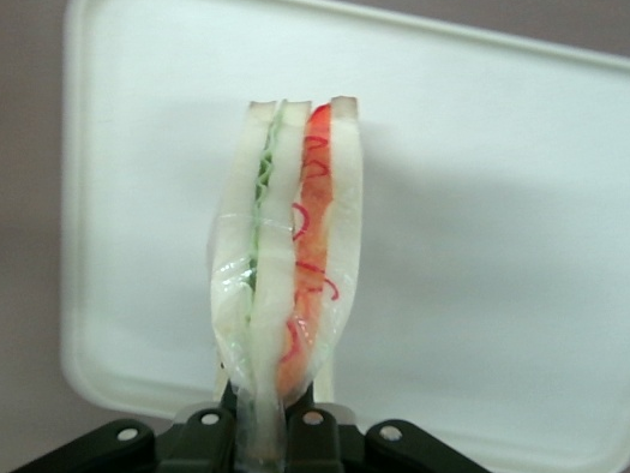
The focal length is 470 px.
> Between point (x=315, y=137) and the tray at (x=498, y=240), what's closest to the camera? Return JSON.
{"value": "point (x=315, y=137)"}
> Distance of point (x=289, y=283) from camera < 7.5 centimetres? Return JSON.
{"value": false}
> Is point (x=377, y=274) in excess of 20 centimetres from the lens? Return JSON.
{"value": true}
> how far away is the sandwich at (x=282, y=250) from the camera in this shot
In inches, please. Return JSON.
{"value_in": 5}
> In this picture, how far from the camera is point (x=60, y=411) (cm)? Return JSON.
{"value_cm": 32}
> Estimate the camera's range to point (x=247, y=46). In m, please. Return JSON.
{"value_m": 0.24}
